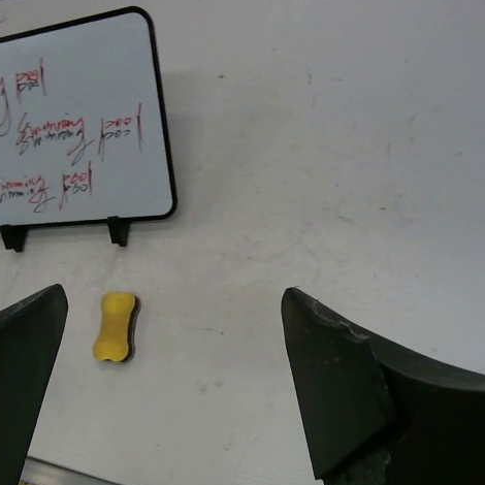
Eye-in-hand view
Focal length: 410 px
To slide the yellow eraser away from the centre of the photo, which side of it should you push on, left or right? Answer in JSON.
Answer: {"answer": "right"}
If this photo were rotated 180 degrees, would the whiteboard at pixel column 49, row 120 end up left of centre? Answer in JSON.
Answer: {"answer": "no"}
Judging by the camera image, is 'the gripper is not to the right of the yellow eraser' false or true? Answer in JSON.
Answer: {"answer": "false"}
